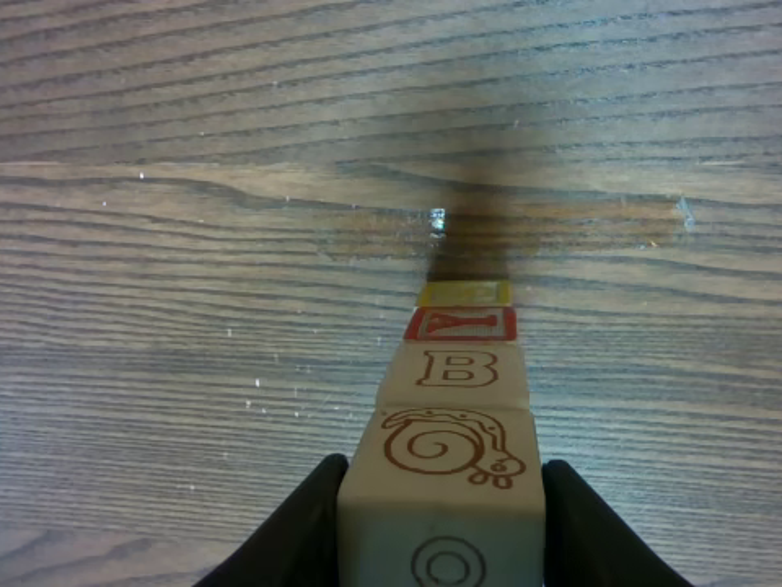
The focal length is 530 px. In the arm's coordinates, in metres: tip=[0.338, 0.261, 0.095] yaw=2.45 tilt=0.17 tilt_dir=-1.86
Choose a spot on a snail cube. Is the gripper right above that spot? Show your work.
Snail cube: pixel (440, 496)
Where the gripper would land: (458, 485)
Gap right in the picture ~ -0.001 m
Gap up in the picture ~ 0.011 m (as if seen from straight overhead; perspective puts the point's pixel below the landing spot)
Picture right, in the arm's axes = (cos(yaw), sin(yaw)) = (cos(2.45), sin(2.45)) = (-0.770, 0.638)
Picture up, in the arm's axes = (-sin(yaw), cos(yaw)) = (-0.638, -0.770)
Move = gap right * picture right + gap up * picture up = -0.001 * (-0.770, 0.638) + 0.011 * (-0.638, -0.770) = (-0.006, -0.009) m
New position = tip + move = (0.338, 0.261) + (-0.006, -0.009) = (0.332, 0.252) m
Length of the move = sqrt((-0.006)**2 + (-0.009)**2) = 0.011 m
Lined up (within 0.02 m)? 0.011 < 0.02, so yes
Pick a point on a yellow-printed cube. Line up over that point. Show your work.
Yellow-printed cube: pixel (443, 294)
Where the gripper would land: (458, 485)
Gap right in the picture ~ -0.011 m
Gap up in the picture ~ 0.010 m
Picture right, in the arm's axes = (cos(yaw), sin(yaw)) = (cos(2.45), sin(2.45)) = (-0.770, 0.638)
Picture up, in the arm's axes = (-sin(yaw), cos(yaw)) = (-0.638, -0.770)
Move = gap right * picture right + gap up * picture up = -0.011 * (-0.770, 0.638) + 0.010 * (-0.638, -0.770) = (0.002, -0.015) m
New position = tip + move = (0.338, 0.261) + (0.002, -0.015) = (0.340, 0.246) m
Length of the move = sqrt(0.002**2 + (-0.015)**2) = 0.015 m
Lined up to begin with (within 0.02 m)? 0.015 < 0.02, so yes
